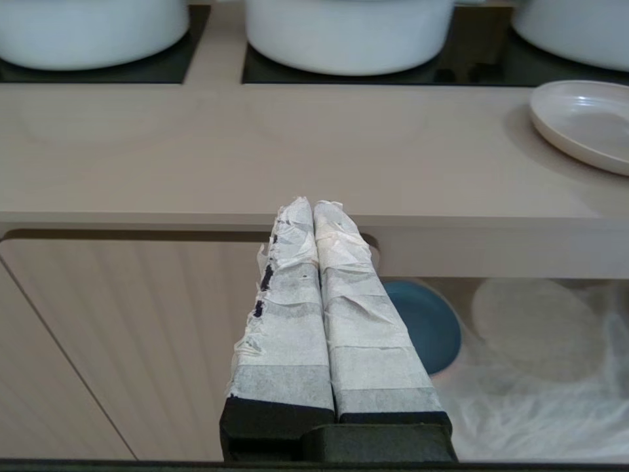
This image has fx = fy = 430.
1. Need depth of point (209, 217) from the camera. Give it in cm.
About 39.8 centimetres from the camera.
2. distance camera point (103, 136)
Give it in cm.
It's about 48.3 centimetres away.
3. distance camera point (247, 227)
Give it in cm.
The camera is 41.6 centimetres from point (247, 227).
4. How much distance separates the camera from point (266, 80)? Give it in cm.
59.4 centimetres, roughly.
